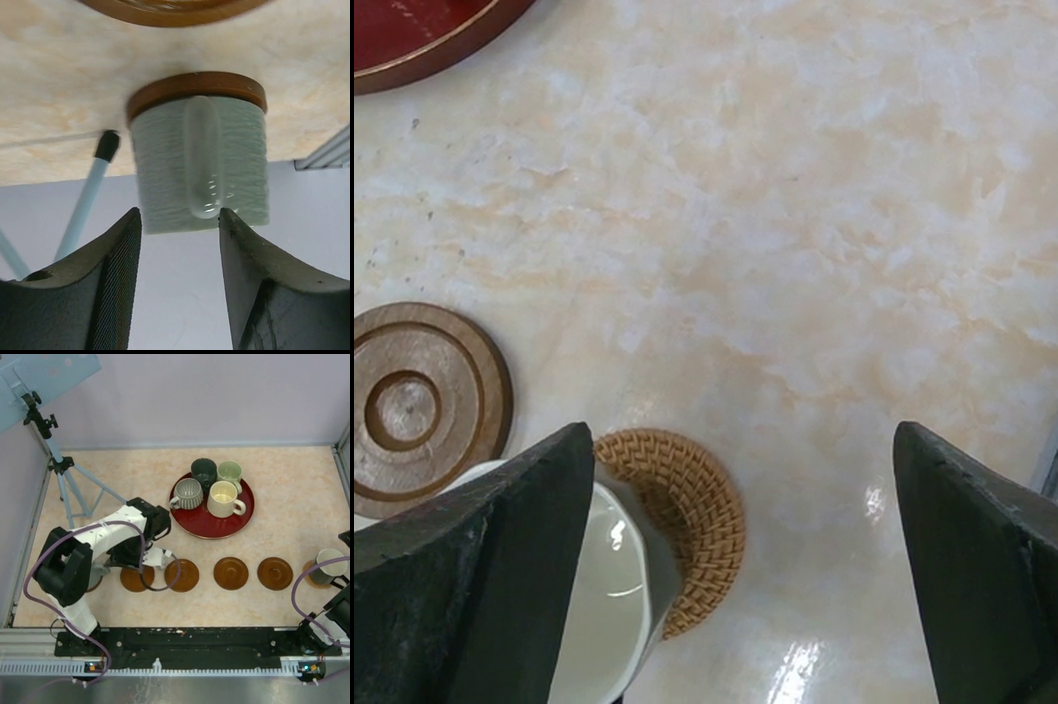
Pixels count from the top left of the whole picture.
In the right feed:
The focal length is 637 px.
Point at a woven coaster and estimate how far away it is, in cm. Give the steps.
Position in the image: (693, 515)
Opposite edges: (651, 429), (716, 607)
Size in pixels = sqrt((716 - 651)^2 + (607 - 429)^2) = 189 px
Real size: about 9.0 cm
Distance = focal length * real size / size in pixels = 637 * 9.0 / 189 = 30.3 cm
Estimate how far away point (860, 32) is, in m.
0.344
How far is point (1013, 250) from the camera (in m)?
0.319
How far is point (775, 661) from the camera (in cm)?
29.4
